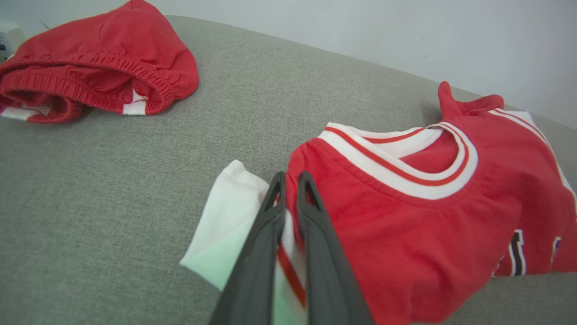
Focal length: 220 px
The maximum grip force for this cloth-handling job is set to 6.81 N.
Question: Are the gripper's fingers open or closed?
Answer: The gripper's fingers look closed, or nearly so, at their tips.

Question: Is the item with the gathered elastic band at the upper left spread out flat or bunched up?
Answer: It is bunched up on the surface.

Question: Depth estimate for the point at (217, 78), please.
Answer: Approximately 0.24 m.

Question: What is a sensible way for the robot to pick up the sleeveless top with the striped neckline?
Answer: Pinch a fabric edge and lift gently.

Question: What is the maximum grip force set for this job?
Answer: The maximum grip force is set to 6.81 N.

